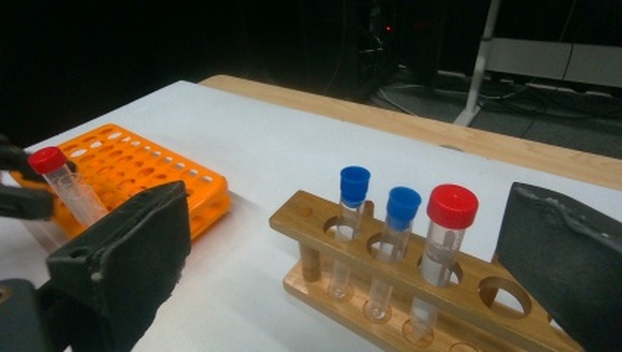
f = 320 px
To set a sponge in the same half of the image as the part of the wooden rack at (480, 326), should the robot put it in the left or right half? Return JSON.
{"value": "right"}
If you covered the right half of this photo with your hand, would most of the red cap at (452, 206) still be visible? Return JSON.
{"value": "no"}
